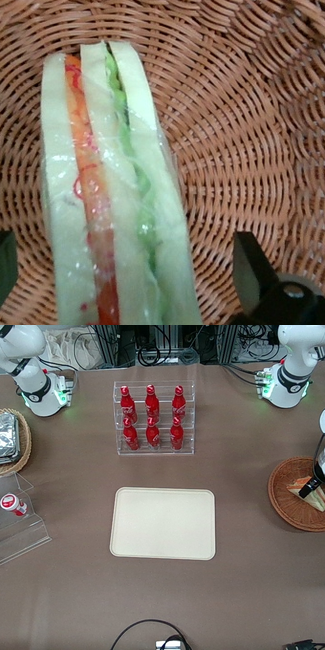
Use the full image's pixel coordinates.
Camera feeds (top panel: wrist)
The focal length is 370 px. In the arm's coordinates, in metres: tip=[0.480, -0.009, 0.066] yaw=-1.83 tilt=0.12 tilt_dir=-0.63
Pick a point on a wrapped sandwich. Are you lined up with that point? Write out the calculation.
Wrapped sandwich: at (111, 214)
Where the gripper would land: (127, 241)
Error right in the picture: about -0.005 m
Error up in the picture: about 0.022 m
Picture right, in the arm's axes = (cos(yaw), sin(yaw)) = (cos(-1.83), sin(-1.83)) = (-0.256, -0.967)
Picture up, in the arm's axes = (-sin(yaw), cos(yaw)) = (0.967, -0.256)
Move = error right * picture right + error up * picture up = -0.005 * (-0.256, -0.967) + 0.022 * (0.967, -0.256) = (0.023, -0.001) m
Target = tip + move = (0.480, -0.009) + (0.023, -0.001) = (0.503, -0.010) m
Distance to move = sqrt(0.023^2 + (-0.001)^2) = 0.023 m
Lined up (within 0.02 m)? 0.023 >= 0.02, so no
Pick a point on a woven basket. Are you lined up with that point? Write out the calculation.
Woven basket: at (296, 107)
Where the gripper would land: (127, 241)
Error right in the picture: about 0.093 m
Error up in the picture: about 0.058 m
Picture right, in the arm's axes = (cos(yaw), sin(yaw)) = (cos(-1.83), sin(-1.83)) = (-0.256, -0.967)
Picture up, in the arm's axes = (-sin(yaw), cos(yaw)) = (0.967, -0.256)
Move = error right * picture right + error up * picture up = 0.093 * (-0.256, -0.967) + 0.058 * (0.967, -0.256) = (0.032, -0.105) m
Target = tip + move = (0.480, -0.009) + (0.032, -0.105) = (0.512, -0.114) m
Distance to move = sqrt(0.032^2 + (-0.105)^2) = 0.110 m
Lined up (within 0.02 m)? 0.110 >= 0.02, so no
